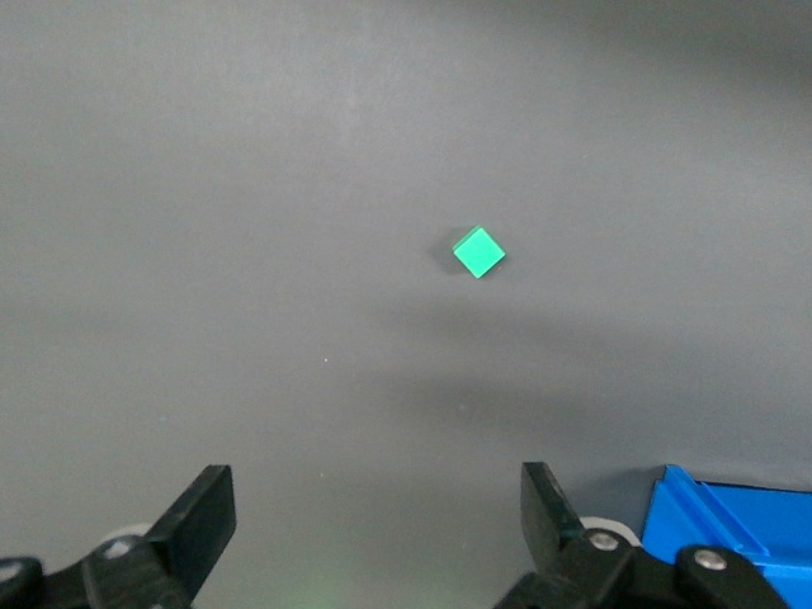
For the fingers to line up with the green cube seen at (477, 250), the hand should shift 7.6 centimetres to the right.
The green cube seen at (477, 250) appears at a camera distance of 48.4 centimetres.
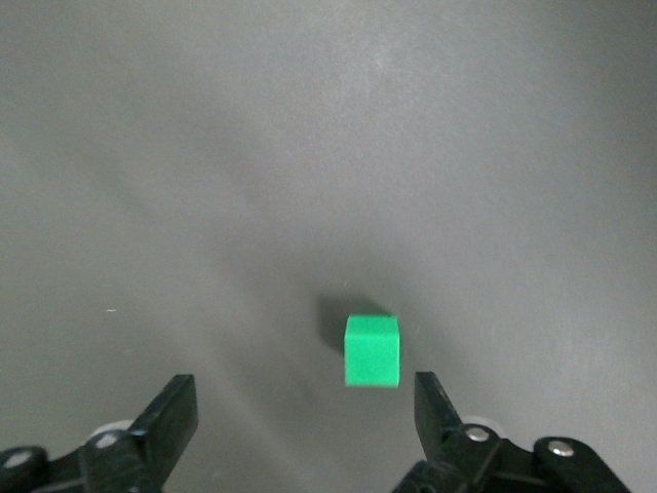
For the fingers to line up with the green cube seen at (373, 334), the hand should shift 3.6 centimetres to the right.
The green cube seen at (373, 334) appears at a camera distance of 25.1 centimetres.
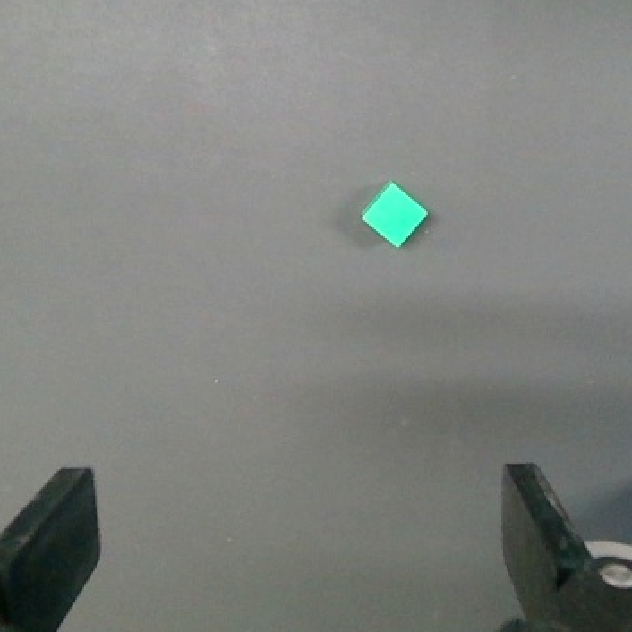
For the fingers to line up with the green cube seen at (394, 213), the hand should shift 4.7 centimetres to the right.
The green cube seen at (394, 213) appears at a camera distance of 53.2 centimetres.
